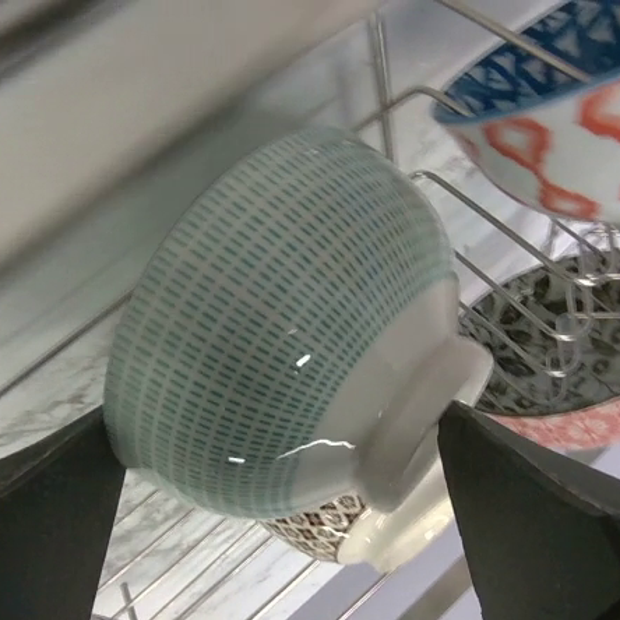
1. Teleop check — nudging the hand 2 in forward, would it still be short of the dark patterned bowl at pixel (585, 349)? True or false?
true
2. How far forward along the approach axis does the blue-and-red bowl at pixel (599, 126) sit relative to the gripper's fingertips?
0.7 in
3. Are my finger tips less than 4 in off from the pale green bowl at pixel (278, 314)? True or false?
true
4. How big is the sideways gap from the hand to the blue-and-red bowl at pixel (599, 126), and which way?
right 2.4 in
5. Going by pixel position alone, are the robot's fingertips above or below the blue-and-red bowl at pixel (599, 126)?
below
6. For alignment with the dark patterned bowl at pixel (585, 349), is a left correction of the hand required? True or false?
false
